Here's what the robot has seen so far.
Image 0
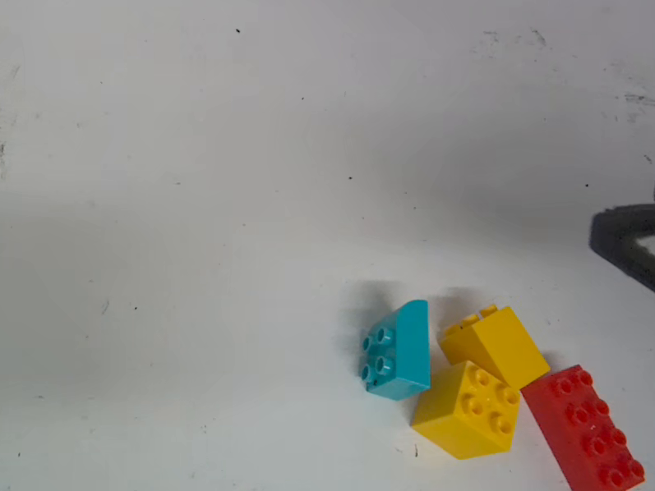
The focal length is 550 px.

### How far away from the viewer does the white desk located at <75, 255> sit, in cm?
29.1 centimetres

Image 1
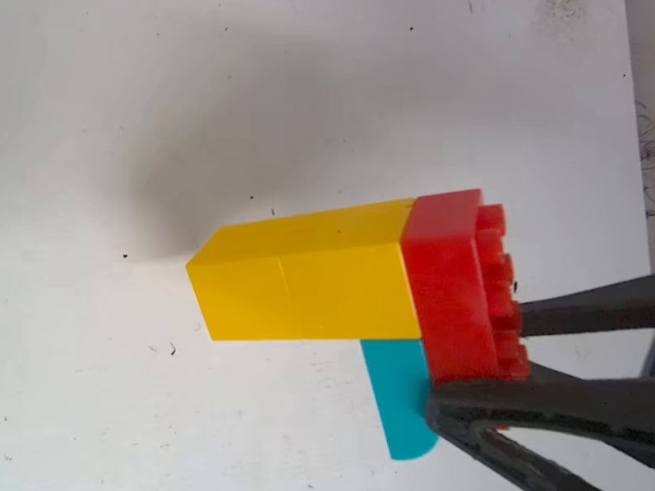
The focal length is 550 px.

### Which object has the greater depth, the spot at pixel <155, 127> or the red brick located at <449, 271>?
the spot at pixel <155, 127>

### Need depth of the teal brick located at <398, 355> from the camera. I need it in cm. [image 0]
32.4 centimetres

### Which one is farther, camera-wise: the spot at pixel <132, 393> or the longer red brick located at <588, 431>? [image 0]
the longer red brick located at <588, 431>

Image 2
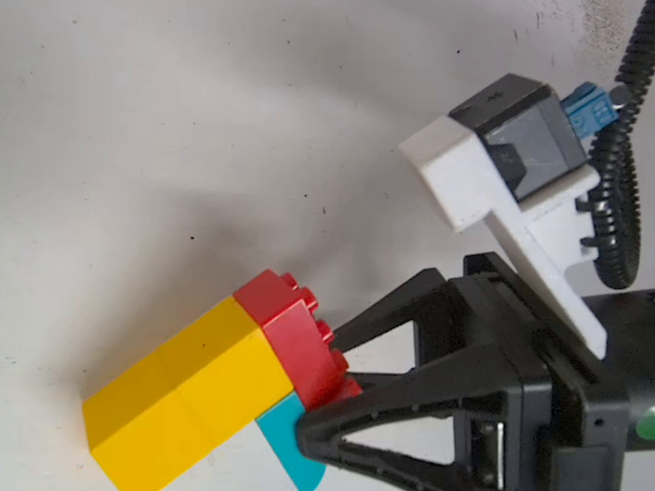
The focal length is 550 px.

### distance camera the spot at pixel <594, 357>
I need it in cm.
22.3 centimetres

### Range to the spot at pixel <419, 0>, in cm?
40.7 centimetres

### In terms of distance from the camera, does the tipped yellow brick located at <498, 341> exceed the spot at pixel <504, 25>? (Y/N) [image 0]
N

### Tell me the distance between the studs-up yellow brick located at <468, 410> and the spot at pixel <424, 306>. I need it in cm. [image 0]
5.6 centimetres

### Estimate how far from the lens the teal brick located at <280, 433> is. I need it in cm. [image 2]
24.1 centimetres

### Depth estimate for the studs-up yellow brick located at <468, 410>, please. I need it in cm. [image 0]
31.5 centimetres

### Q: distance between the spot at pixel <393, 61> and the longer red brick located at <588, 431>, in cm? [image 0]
27.7 centimetres

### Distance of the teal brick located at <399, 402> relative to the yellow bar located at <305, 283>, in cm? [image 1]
5.3 centimetres

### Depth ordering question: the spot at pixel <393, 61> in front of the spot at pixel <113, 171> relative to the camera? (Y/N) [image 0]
N

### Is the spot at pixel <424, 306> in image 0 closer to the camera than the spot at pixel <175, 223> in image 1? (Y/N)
N

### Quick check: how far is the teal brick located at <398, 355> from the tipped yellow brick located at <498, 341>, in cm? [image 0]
6.4 centimetres

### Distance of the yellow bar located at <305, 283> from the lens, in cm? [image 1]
19.5 centimetres

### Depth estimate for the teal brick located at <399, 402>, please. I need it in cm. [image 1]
21.0 centimetres

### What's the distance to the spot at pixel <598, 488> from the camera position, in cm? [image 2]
22.0 centimetres

